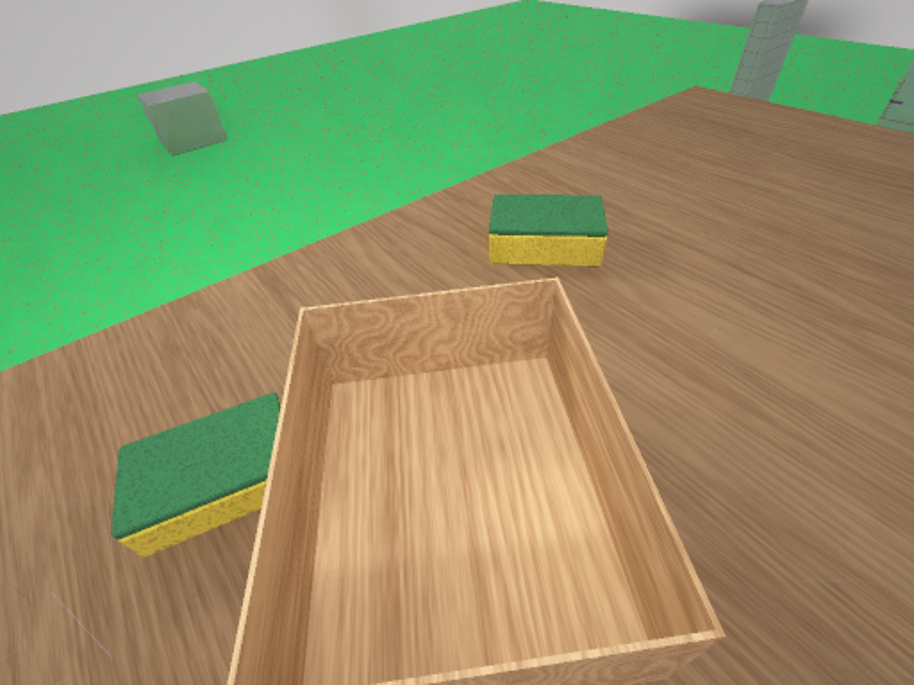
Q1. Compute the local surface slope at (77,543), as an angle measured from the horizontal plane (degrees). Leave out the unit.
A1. 0

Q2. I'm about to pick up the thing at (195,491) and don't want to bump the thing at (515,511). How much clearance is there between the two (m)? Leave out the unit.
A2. 0.008

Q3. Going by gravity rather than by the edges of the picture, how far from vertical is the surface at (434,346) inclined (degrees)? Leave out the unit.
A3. 0

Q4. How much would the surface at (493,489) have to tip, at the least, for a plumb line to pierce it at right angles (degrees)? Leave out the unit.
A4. 0

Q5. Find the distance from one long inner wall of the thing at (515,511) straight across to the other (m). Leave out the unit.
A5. 0.172

